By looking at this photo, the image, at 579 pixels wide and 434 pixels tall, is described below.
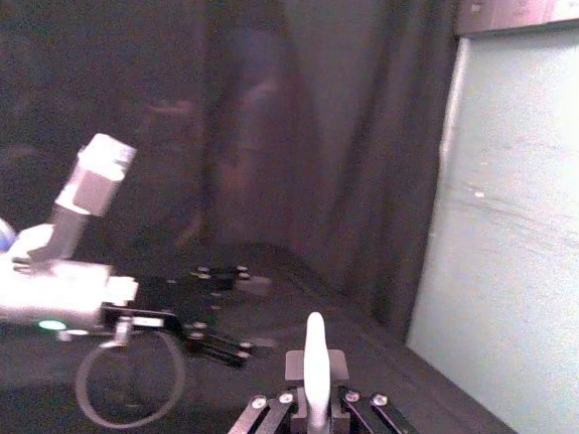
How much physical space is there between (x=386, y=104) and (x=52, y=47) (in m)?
0.631

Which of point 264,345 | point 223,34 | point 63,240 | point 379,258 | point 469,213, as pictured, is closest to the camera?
point 63,240

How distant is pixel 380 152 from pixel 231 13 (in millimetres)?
408

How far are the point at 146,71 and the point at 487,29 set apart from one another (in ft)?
2.082

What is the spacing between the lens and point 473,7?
0.748 meters

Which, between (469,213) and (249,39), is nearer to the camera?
(249,39)

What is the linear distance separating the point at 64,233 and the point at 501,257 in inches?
29.20

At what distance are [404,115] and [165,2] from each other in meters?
0.510

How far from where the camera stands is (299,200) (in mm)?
890

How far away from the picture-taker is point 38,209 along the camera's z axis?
0.741m

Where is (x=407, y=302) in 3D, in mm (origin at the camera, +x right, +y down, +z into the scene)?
(268, 195, 905)

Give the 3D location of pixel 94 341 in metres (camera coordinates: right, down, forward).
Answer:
(-0.239, 0.153, 0.482)

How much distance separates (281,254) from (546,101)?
56.8 cm

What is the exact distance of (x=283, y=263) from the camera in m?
0.817

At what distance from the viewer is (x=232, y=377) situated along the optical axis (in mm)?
457

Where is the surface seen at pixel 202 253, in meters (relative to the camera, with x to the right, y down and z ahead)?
(-0.180, 0.075, 0.823)

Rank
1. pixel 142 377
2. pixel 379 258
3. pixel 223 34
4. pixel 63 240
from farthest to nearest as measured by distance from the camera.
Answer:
pixel 379 258 → pixel 223 34 → pixel 142 377 → pixel 63 240

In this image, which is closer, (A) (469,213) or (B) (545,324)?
(B) (545,324)

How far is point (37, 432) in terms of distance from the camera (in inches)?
13.90

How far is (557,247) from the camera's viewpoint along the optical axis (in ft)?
2.196

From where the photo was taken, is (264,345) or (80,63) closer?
(264,345)

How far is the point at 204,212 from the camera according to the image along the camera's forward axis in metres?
0.850

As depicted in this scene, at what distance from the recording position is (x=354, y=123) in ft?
2.764
